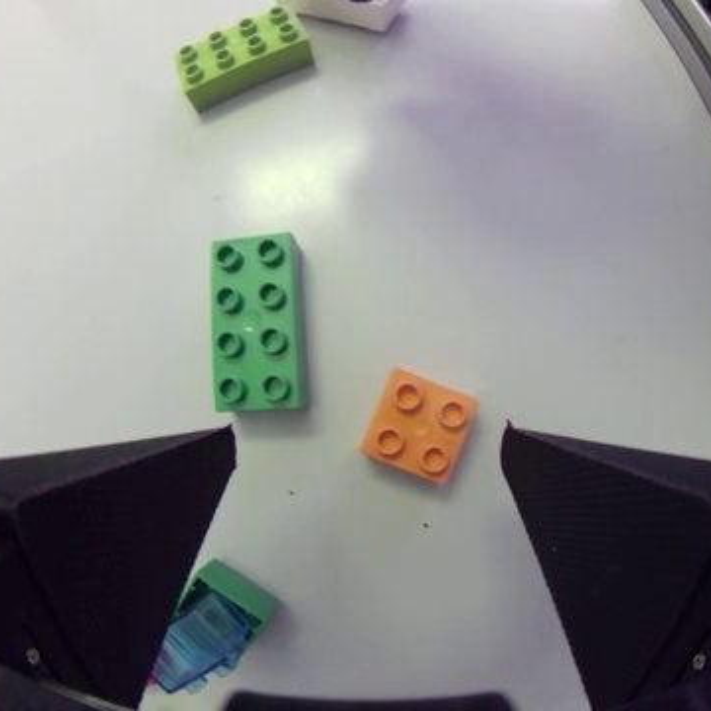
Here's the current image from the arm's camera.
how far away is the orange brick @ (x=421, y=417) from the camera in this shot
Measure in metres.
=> Maybe 0.148 m.
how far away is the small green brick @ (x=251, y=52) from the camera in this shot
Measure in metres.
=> Maybe 0.174 m.
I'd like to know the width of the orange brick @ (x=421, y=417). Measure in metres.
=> About 0.031 m.
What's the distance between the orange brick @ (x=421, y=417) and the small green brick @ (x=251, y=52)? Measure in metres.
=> About 0.172 m apart.
